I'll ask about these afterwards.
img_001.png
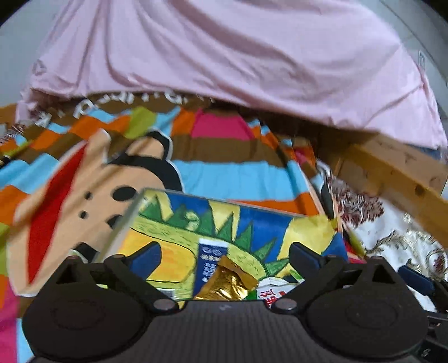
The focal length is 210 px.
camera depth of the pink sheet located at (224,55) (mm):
473
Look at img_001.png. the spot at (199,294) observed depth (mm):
235
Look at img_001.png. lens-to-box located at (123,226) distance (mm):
286
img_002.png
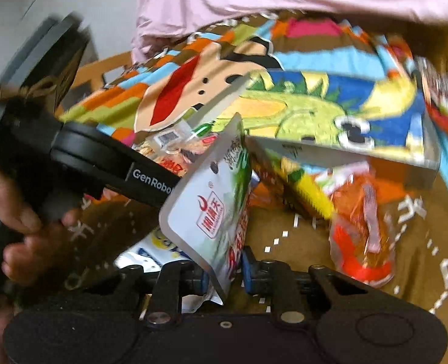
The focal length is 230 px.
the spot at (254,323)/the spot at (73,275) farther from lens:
spot at (73,275)
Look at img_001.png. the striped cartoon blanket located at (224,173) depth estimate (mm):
419
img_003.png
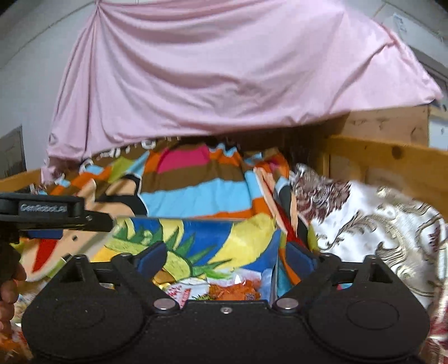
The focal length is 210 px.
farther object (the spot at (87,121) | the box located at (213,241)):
spot at (87,121)
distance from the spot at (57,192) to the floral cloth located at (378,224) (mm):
754
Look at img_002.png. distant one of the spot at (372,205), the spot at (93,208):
spot at (93,208)
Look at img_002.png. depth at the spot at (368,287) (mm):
63
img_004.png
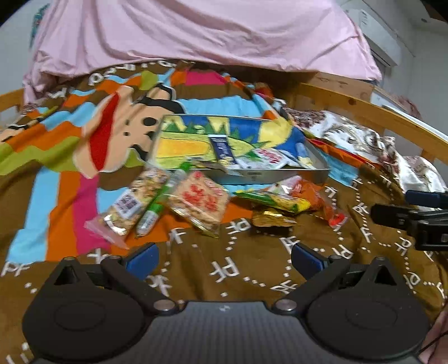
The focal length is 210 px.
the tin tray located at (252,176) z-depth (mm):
358
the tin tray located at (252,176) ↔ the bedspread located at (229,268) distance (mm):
189
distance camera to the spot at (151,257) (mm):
117
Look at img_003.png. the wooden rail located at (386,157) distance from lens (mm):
300
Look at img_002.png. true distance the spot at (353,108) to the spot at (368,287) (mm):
349
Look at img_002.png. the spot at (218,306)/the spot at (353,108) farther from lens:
spot at (353,108)
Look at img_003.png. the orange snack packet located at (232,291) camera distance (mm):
231
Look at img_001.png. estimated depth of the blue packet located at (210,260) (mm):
285
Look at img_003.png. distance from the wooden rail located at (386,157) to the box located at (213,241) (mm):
361
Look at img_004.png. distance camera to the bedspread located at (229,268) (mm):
209
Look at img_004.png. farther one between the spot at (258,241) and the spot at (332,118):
spot at (332,118)
